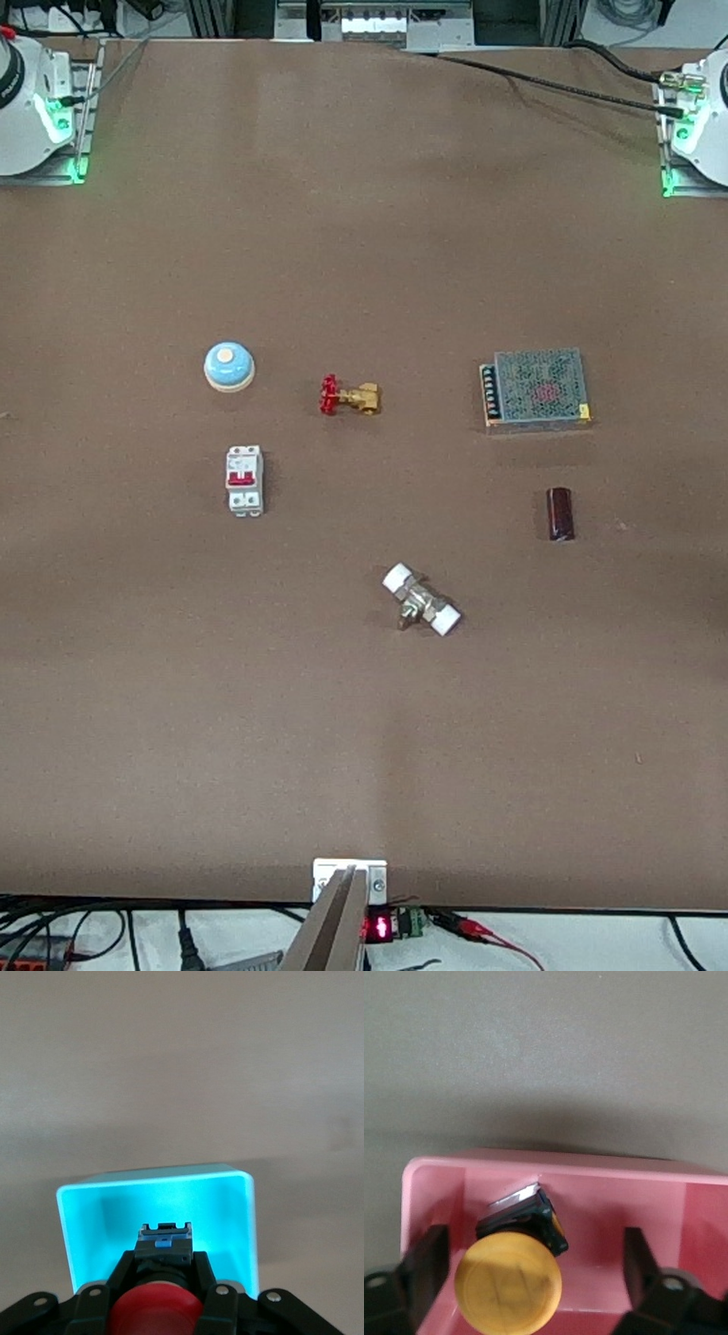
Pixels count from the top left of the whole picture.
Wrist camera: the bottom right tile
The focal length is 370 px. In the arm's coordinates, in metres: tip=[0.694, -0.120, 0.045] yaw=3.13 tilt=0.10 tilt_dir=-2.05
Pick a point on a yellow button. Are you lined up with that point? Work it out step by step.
Yellow button: pixel (509, 1287)
Going straight down, the gripper lands at: (539, 1241)
Gap right in the image ≈ -0.011 m
Gap up in the image ≈ -0.002 m
Image right, in the arm's axes = (cos(yaw), sin(yaw)) = (cos(3.13), sin(3.13)) = (-1.000, 0.012)
Image up, in the arm's axes = (-sin(yaw), cos(yaw)) = (-0.012, -1.000)
Move = gap right · image right + gap up · image up = -0.011 · (-1.000, 0.012) + (-0.002) · (-0.012, -1.000) = (0.011, 0.002) m
Goal = tip + move = (0.694, -0.120) + (0.011, 0.002) = (0.705, -0.118) m
Length of the move = √(0.011² + 0.002²) = 0.011 m
Lined up (within 0.02 m)? 0.011 < 0.02, so yes
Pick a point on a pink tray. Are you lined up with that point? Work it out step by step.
Pink tray: pixel (723, 1211)
Going straight down, the gripper lands at: (539, 1241)
Gap right in the image ≈ 0.089 m
Gap up in the image ≈ 0.007 m
Image right, in the arm's axes = (cos(yaw), sin(yaw)) = (cos(3.13), sin(3.13)) = (-1.000, 0.012)
Image up, in the arm's axes = (-sin(yaw), cos(yaw)) = (-0.012, -1.000)
Move = gap right · image right + gap up · image up = 0.089 · (-1.000, 0.012) + 0.007 · (-0.012, -1.000) = (-0.089, -0.006) m
Goal = tip + move = (0.694, -0.120) + (-0.089, -0.006) = (0.605, -0.126) m
Length of the move = √((-0.089)² + (-0.006)²) = 0.089 m
Lined up (within 0.02 m)? 0.089 ≥ 0.02, so no
